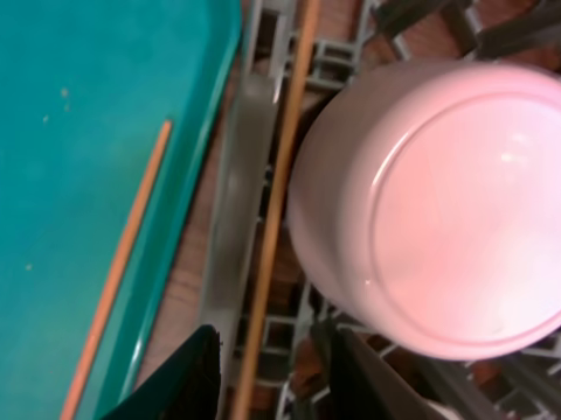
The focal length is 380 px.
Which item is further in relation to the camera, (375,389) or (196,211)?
(196,211)

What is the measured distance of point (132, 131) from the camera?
0.614 ft

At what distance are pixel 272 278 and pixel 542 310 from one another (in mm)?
122

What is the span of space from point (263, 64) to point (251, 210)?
2.77 inches

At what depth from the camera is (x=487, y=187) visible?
114mm

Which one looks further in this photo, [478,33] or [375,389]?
[478,33]

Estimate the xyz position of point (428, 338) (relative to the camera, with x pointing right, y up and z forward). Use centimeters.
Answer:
(4.9, -4.3, 12.6)

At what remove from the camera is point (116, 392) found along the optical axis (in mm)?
209

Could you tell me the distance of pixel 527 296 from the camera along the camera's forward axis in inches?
4.96

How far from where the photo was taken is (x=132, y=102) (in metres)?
0.185

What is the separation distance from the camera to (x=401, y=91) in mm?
115

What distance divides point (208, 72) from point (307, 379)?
6.92 inches

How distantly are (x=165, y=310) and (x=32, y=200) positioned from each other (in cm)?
8.9

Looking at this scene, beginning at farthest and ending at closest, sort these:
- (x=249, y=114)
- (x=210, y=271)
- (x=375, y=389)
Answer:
(x=210, y=271) → (x=249, y=114) → (x=375, y=389)

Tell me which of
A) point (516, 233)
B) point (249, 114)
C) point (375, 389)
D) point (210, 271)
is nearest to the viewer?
point (375, 389)

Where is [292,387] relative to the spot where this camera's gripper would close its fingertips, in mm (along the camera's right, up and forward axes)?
(9, -65, 117)

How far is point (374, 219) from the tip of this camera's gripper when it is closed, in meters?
0.047

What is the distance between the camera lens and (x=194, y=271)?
0.204 m

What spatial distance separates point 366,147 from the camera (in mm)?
111

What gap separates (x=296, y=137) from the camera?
0.185 metres

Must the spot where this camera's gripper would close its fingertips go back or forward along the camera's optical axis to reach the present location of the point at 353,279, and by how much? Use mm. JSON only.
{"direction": "forward", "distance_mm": 26}

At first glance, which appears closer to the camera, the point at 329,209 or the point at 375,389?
the point at 375,389

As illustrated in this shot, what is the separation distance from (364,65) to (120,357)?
204 millimetres

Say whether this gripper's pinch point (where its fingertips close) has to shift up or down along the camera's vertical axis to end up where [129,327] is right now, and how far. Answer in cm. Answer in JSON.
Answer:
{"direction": "down", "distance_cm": 2.9}

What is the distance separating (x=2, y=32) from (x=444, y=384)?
0.873 feet

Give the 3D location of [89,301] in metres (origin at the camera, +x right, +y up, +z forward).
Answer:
(-0.103, -0.050, 0.202)

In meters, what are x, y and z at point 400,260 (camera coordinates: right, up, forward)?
(0.037, -0.016, 0.117)
